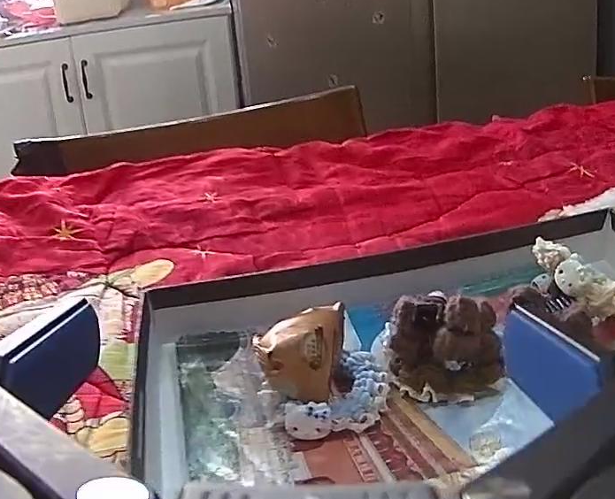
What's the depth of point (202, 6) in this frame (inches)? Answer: 68.0
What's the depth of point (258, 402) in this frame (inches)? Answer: 13.5
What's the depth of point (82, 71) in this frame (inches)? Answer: 68.4
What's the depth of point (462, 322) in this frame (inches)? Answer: 12.3
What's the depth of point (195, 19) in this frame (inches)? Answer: 68.0
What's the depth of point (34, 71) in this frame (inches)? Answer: 67.5
